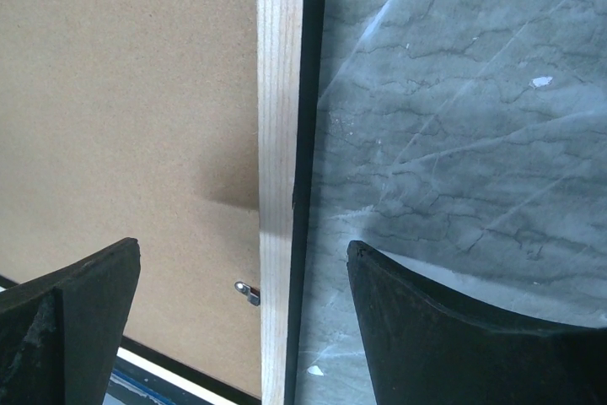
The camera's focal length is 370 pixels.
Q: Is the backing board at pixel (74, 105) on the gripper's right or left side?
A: left
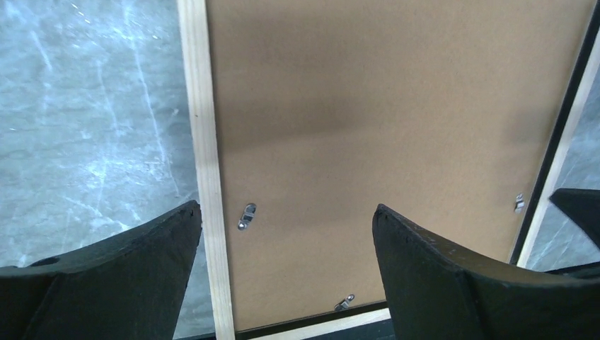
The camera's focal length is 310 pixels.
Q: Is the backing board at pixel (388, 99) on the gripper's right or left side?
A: right
